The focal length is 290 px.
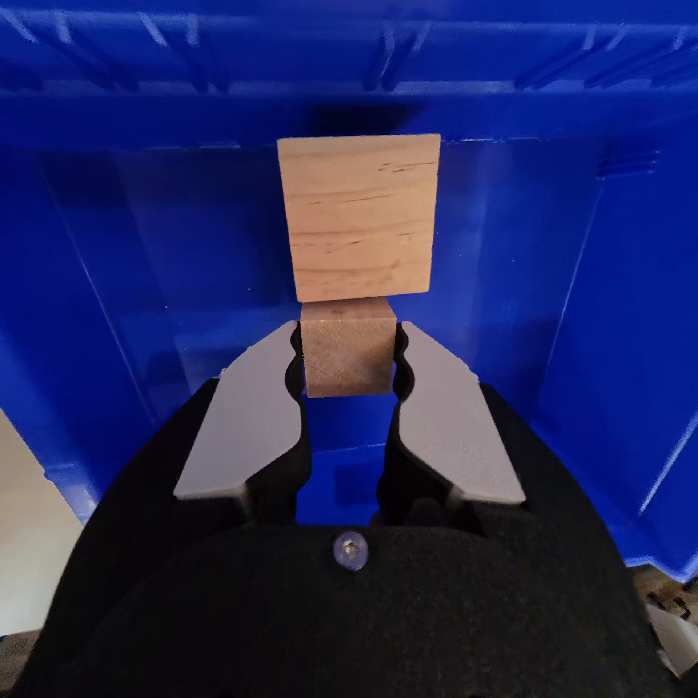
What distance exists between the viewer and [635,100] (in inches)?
4.02

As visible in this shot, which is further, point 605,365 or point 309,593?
point 605,365

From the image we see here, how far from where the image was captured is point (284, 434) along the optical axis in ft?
0.241

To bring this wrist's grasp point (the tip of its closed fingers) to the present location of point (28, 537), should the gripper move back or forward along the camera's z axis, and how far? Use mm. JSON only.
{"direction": "forward", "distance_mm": 67}

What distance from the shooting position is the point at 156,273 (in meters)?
0.144

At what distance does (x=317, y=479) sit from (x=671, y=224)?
22.3 cm

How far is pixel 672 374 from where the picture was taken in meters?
0.135

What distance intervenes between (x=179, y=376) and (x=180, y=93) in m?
0.134

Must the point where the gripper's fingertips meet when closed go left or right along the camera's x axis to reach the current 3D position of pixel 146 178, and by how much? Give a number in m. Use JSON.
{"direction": "left", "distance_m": 0.088}

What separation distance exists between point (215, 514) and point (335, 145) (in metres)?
0.101

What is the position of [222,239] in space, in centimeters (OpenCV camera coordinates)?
(-6.1, -5.3, 14.1)

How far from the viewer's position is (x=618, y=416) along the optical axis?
0.529 ft

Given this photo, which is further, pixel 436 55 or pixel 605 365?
pixel 605 365

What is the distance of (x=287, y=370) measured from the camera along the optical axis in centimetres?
9.5

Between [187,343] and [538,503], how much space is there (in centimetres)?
16.7

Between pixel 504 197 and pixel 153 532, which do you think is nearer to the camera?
pixel 153 532

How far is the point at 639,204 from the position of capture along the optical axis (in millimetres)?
140

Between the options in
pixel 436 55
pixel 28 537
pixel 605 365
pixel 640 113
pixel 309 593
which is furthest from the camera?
pixel 28 537

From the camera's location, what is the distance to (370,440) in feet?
0.694

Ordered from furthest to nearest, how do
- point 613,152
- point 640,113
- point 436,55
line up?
point 613,152, point 640,113, point 436,55

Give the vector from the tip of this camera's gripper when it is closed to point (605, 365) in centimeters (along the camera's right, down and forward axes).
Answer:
(14.4, 2.0, 2.2)

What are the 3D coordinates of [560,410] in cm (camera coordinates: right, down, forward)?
(14.3, 4.2, 19.8)

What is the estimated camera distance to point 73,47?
0.061 m

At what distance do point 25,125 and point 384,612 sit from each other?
164mm

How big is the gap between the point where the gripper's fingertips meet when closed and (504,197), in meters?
0.104

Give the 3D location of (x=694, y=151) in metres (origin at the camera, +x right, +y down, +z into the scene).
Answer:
(0.140, -0.080, 0.119)

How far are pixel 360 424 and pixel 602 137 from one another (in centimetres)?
20.3
